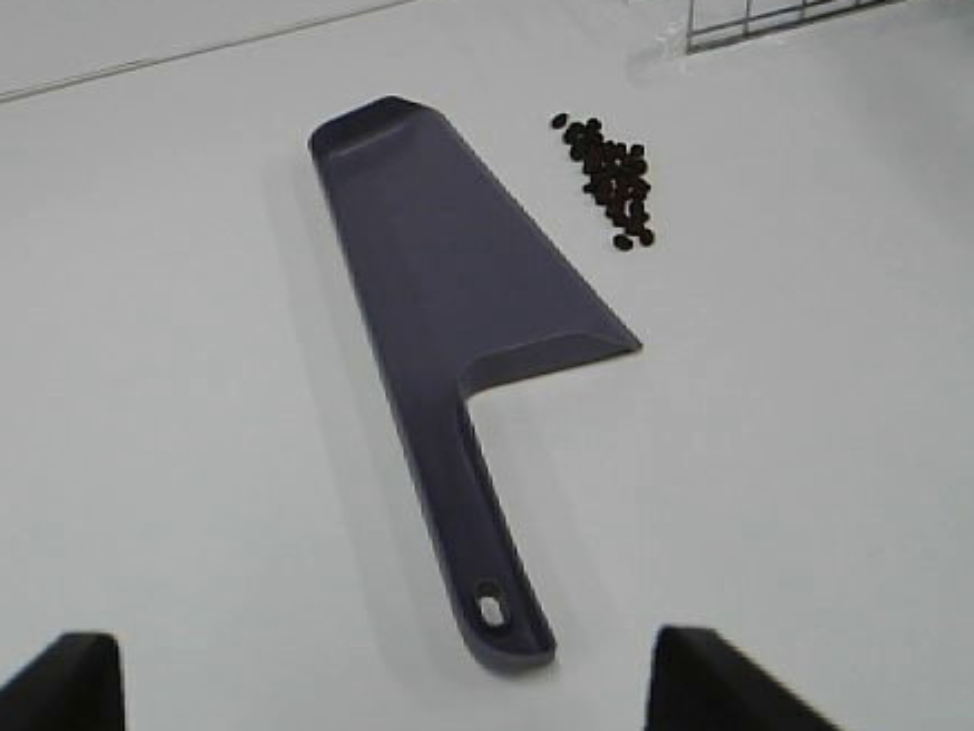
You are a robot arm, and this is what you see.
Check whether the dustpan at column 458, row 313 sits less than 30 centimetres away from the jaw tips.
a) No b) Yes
a)
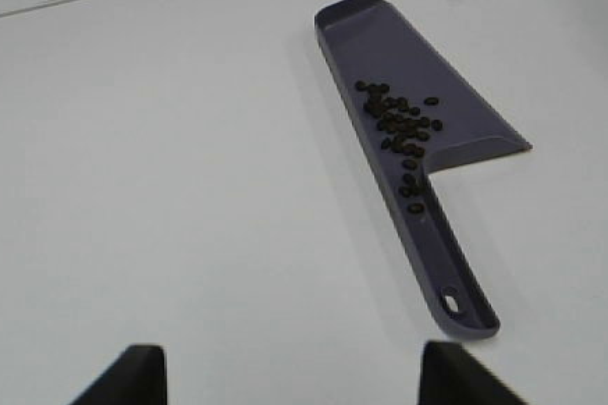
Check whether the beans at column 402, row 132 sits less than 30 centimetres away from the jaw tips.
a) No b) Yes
a)
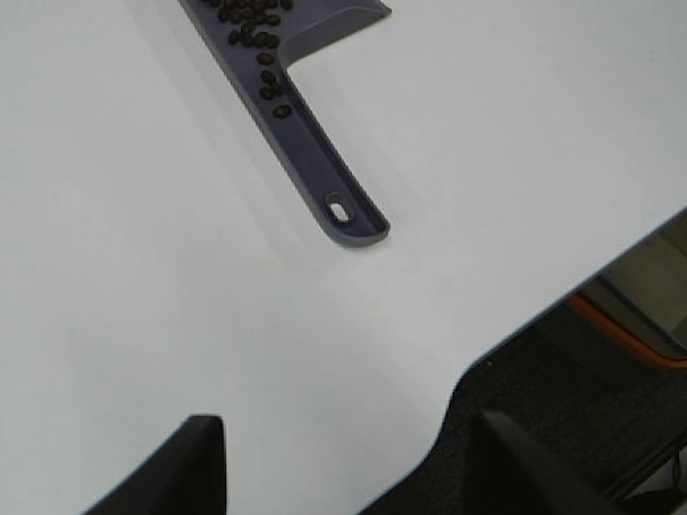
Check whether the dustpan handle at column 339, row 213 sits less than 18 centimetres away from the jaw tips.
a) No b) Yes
a)
